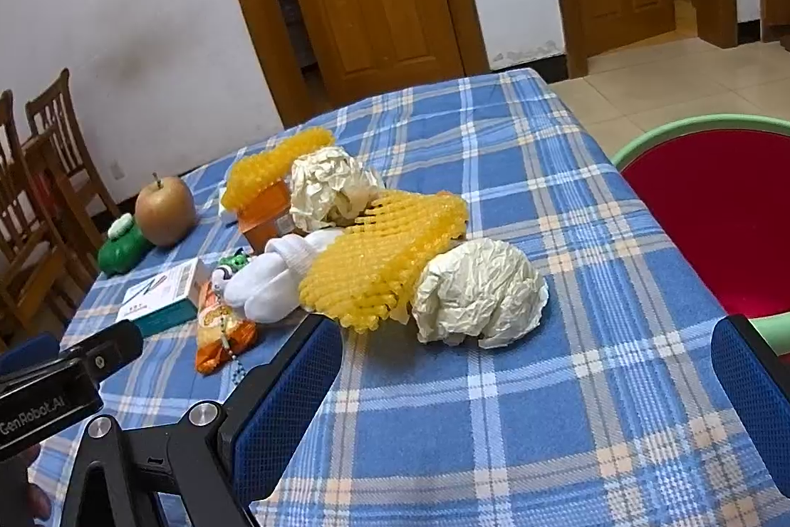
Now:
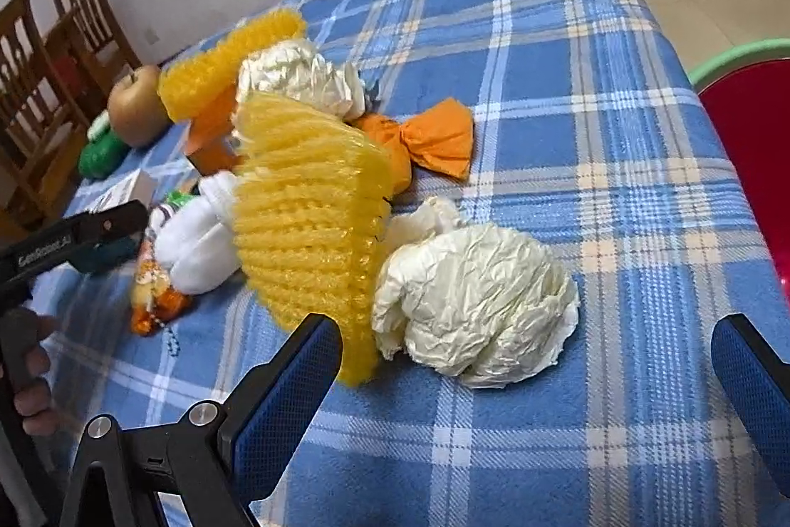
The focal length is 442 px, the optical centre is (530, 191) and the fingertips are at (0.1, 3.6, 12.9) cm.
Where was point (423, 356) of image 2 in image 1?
[454, 326]
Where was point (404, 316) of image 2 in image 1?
[438, 301]
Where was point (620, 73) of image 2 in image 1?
[559, 162]
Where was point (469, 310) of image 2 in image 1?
[482, 286]
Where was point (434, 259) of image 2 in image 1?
[457, 258]
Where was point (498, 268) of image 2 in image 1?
[496, 260]
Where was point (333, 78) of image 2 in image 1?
[364, 171]
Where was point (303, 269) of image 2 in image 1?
[368, 283]
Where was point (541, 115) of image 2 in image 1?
[507, 194]
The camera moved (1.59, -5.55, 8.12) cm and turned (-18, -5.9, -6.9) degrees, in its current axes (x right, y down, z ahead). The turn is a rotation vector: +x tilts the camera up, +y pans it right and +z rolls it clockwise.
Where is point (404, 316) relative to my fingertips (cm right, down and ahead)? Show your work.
Same point in image 1: (438, 301)
Lens distortion: small
Corrected for the turn = (438, 301) rotated by (18, 5.9, 6.9) degrees = (483, 151)
Parallax in y = 151 - 316 = -165 px
Pixels from centre = 151 - 191 = -40 px
Depth = (focal length * move down - pixels from centre * move ahead) / parallax = (442 * (-5.55) - (-40) * 8.12) / (-165) = (-2453.1 - (-324.8)) / (-165) = -2128.3 / (-165) = 12.9 cm
Right of the camera ~ -3.9 cm
Down from the camera ~ 3.9 cm
From the fingertips = (right, down, depth) - fingertips = (-3.9, 3.9, 12.9) - (0.1, 3.6, 12.9) = (-4.0, 0.3, 0.0) cm
Between the fingers? maybe
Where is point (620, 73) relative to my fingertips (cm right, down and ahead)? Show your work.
Same point in image 1: (559, 162)
Lens distortion: too large to triangulate
Depth by eye ~ 22.1 cm
Right of the camera ~ 4.7 cm
Down from the camera ~ -6.1 cm
From the fingertips = (right, down, depth) - fingertips = (4.7, -6.1, 22.1) - (0.1, 3.6, 12.9) = (4.6, -9.7, 9.2) cm
Between the fingers? no
